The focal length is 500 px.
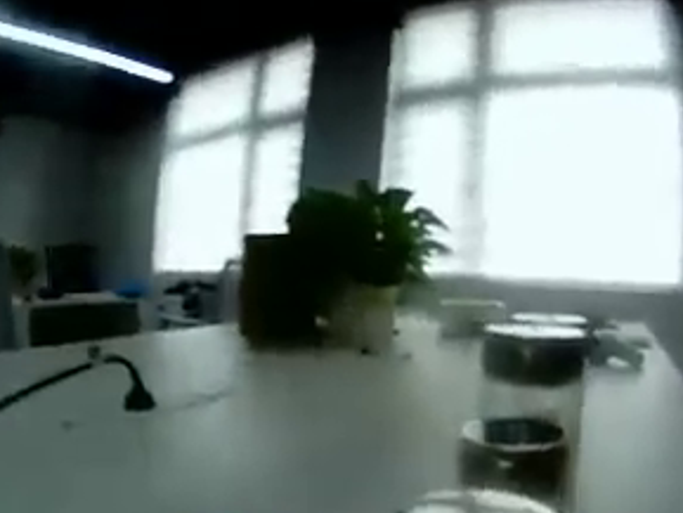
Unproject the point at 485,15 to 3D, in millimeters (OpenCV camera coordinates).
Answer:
(818, -1587, 2840)

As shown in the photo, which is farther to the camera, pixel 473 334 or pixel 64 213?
pixel 64 213

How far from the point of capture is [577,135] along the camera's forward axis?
245.5 cm

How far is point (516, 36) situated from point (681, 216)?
4.851 feet

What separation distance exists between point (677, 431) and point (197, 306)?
11.578 feet

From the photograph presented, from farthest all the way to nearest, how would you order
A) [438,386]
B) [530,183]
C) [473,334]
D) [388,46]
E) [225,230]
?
[225,230] > [388,46] > [530,183] > [473,334] > [438,386]

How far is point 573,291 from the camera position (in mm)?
2399

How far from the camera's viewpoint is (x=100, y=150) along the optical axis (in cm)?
538.6

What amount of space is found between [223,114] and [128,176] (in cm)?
146.9

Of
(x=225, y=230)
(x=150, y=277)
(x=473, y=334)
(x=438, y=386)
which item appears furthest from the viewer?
(x=150, y=277)

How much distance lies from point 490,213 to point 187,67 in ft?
11.437

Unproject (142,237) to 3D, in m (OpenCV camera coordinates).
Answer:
(-2.018, -0.240, 4.705)

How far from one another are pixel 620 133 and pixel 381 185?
150.3cm

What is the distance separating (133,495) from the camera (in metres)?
0.298

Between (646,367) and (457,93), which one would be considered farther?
(457,93)

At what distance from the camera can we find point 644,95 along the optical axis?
2.238m

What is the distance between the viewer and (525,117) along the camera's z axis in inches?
104.02

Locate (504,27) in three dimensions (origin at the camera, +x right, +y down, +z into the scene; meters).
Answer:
(0.919, -1.474, 2.759)

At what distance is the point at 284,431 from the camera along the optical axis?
0.459 m

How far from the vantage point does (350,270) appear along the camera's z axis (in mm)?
1126

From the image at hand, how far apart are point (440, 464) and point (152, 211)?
476.0cm

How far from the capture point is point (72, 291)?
3.109 metres

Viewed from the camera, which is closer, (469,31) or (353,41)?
(469,31)
